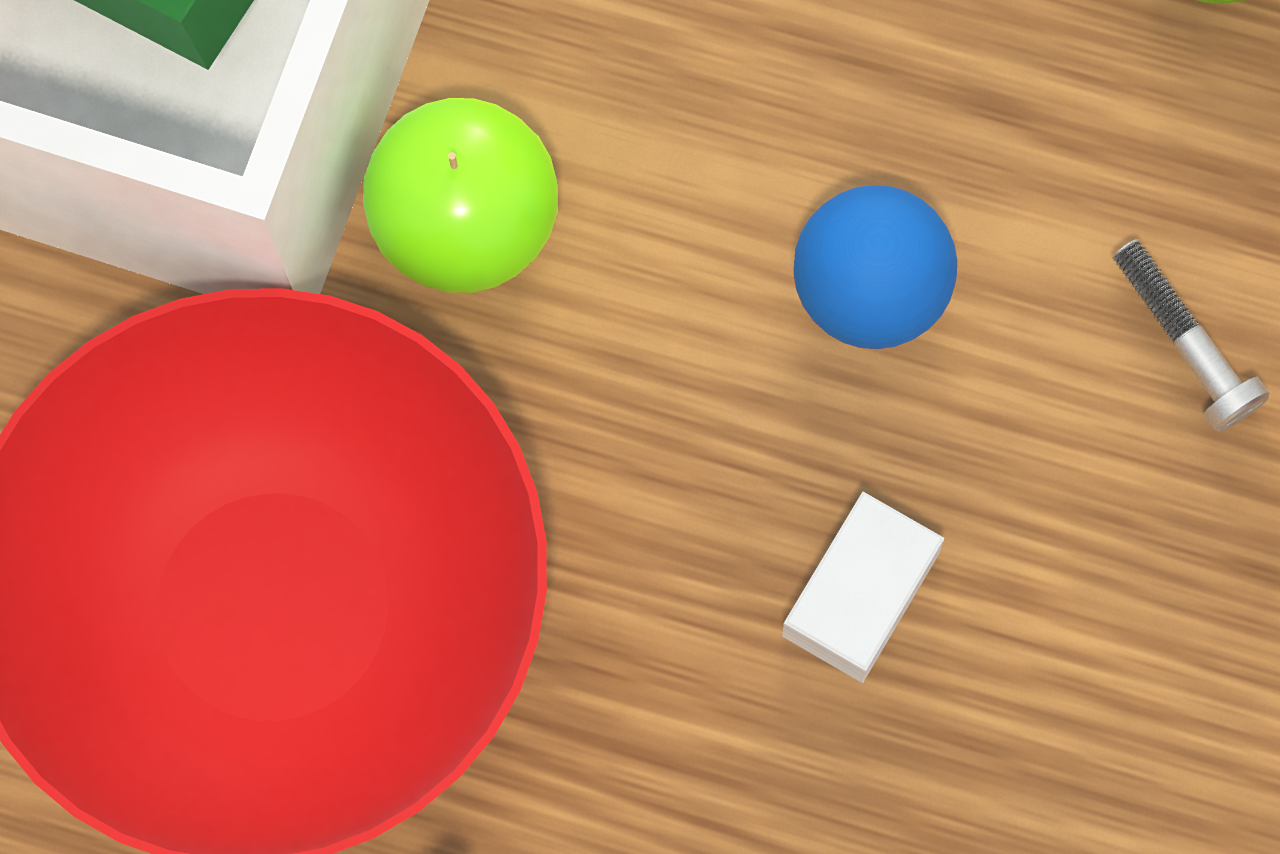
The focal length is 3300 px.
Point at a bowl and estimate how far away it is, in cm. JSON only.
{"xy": [260, 575], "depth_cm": 114.6}
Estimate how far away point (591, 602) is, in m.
1.145
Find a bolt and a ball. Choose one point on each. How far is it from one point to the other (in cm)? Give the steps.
Bolt: pixel (1191, 341), depth ≈ 114.8 cm
Ball: pixel (875, 267), depth ≈ 111.7 cm
Offset across the image ≈ 11.5 cm
Depth offset = 114.8 − 111.7 = 3.1 cm
Distance = √(offset across the image² + depth offset²) = √(11.5² + 3.1²) = 11.9 cm
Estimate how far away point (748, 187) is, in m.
1.183
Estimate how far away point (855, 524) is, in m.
1.124
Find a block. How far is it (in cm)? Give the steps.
Position in the image: (862, 587)
Edges: (820, 658), (904, 515)
Size in pixels = √((904 − 820)² + (658 − 515)²) = 166 px
Physical size ≈ 5.7 cm
Depth = focal length × physical size ÷ size in pixels = 3300 × 5.7 ÷ 166 = 113.3 cm
